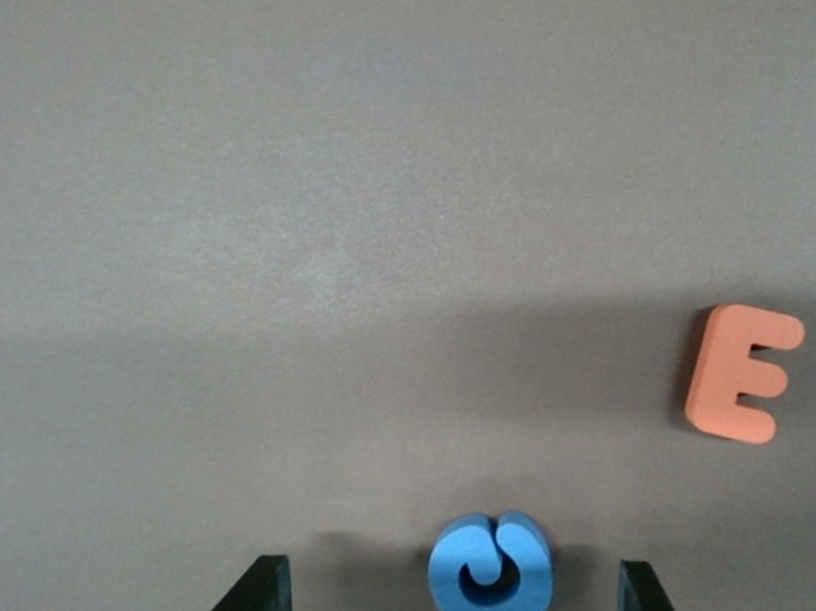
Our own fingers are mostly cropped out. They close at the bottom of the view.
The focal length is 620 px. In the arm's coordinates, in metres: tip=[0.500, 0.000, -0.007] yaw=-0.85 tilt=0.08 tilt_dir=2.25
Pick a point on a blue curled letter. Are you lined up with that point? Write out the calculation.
Blue curled letter: at (491, 573)
Where the gripper would land: (454, 594)
Error right in the picture ≈ 0.011 m
Error up in the picture ≈ 0.009 m
Picture right, in the arm's axes = (cos(yaw), sin(yaw)) = (cos(-0.85), sin(-0.85)) = (0.660, -0.751)
Picture up, in the arm's axes = (-sin(yaw), cos(yaw)) = (0.751, 0.660)
Move = error right × picture right + error up × picture up = 0.011 × (0.660, -0.751) + 0.009 × (0.751, 0.660) = (0.014, -0.002) m
Target = tip + move = (0.500, 0.000) + (0.014, -0.002) = (0.514, -0.002) m
Distance to move = √(0.014² + (-0.002)²) = 0.014 m
Lined up (within 0.02 m)? 0.014 < 0.02, so yes
